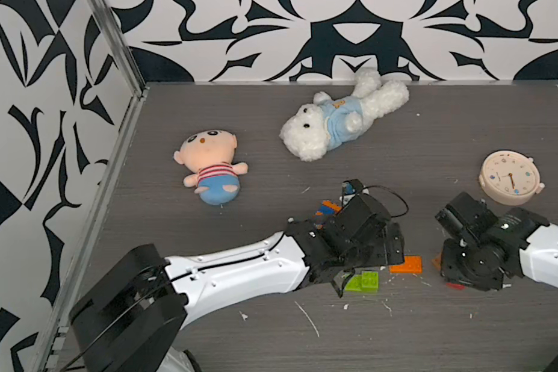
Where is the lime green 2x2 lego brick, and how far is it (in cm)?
(368, 279), 86.8 cm
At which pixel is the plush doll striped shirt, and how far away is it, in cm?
(212, 152), 99.0 cm
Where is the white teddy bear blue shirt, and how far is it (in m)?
(316, 127), 1.024 m
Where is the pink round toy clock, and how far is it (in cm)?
(505, 174), 102.4 cm
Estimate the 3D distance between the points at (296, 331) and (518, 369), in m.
0.40
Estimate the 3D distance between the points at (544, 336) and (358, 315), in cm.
34.4
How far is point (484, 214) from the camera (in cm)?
67.5
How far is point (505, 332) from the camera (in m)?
0.84
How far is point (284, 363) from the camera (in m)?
0.80
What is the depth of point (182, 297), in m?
0.45
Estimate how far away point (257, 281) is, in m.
0.52
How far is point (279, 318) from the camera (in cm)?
85.0
